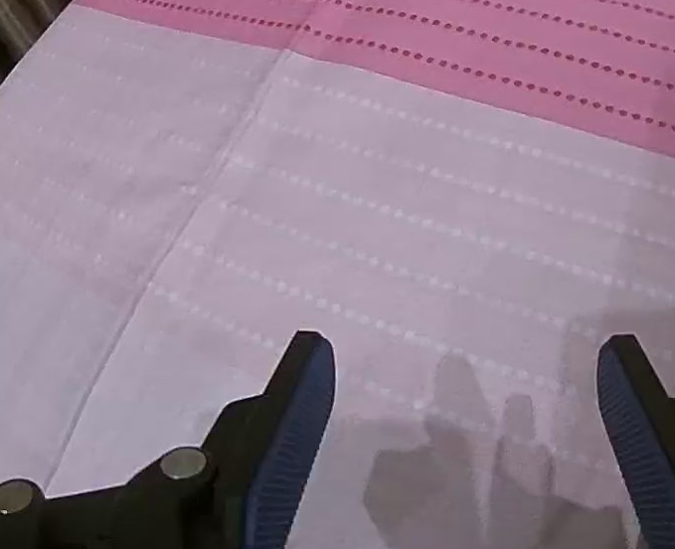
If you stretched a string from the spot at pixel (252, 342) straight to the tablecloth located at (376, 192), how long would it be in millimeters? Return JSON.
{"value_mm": 70}
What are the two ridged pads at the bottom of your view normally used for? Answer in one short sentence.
They are normally used for gripping and holding objects.
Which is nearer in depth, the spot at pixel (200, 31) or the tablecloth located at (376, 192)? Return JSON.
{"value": "tablecloth located at (376, 192)"}
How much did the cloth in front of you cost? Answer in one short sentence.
I can't tell the cloth's price from a photo.
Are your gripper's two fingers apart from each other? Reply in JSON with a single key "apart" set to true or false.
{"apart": true}
